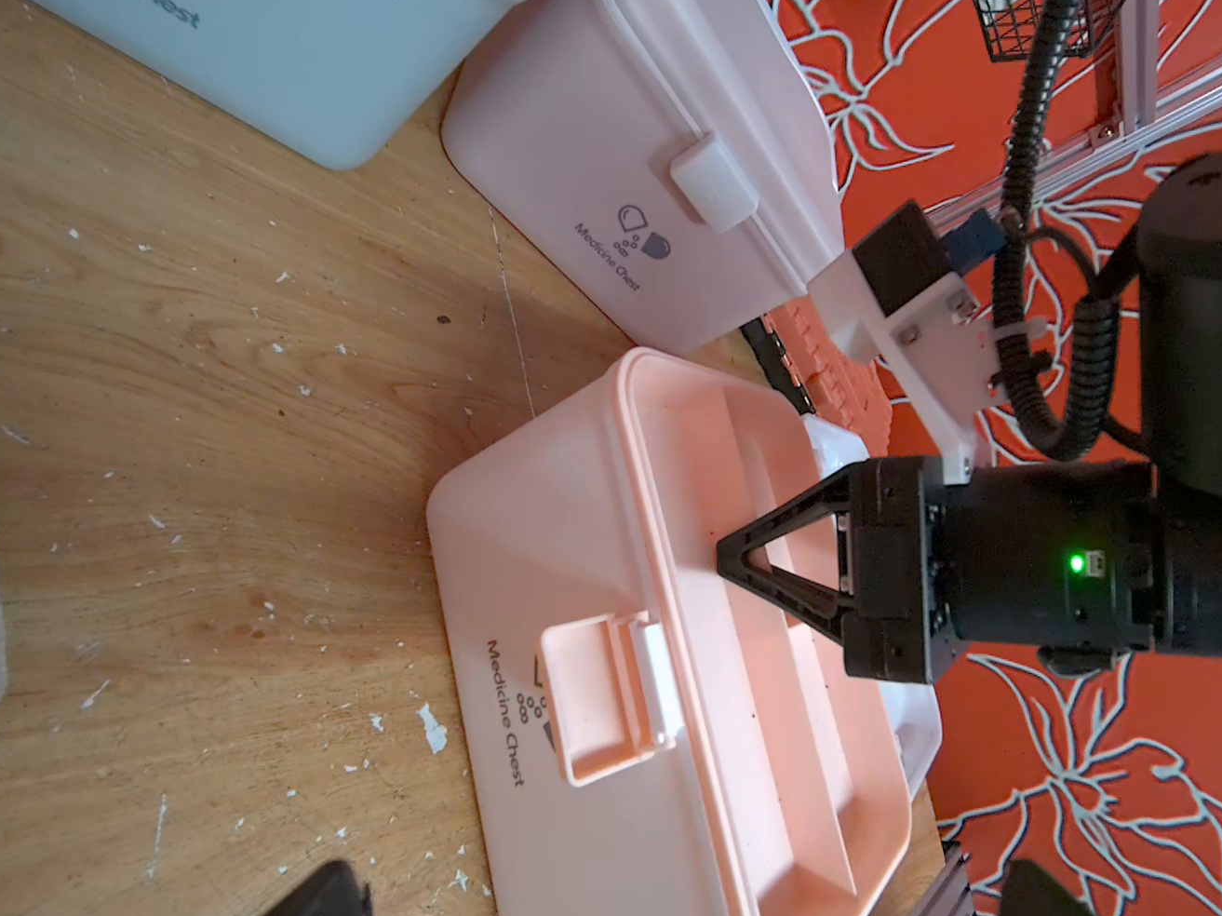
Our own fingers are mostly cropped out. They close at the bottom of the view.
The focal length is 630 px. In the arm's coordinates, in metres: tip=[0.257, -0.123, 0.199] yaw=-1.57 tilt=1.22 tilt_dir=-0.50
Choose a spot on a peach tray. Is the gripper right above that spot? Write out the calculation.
Peach tray: at (746, 673)
Spot straight below the gripper: (215, 896)
Offset right in the picture ≈ 0.147 m
Offset up in the picture ≈ 0.081 m
Picture right, in the arm's axes = (cos(yaw), sin(yaw)) = (cos(-1.57), sin(-1.57)) = (0.001, -1.000)
Picture up, in the arm's axes = (-sin(yaw), cos(yaw)) = (1.000, 0.001)
Move = offset right * picture right + offset up * picture up = 0.147 * (0.001, -1.000) + 0.081 * (1.000, 0.001) = (0.081, -0.147) m
Goal = tip + move = (0.257, -0.123) + (0.081, -0.147) = (0.338, -0.270) m
Length of the move = sqrt(0.081^2 + (-0.147)^2) = 0.168 m
Lined up (within 0.02 m)? 0.168 >= 0.02, so no
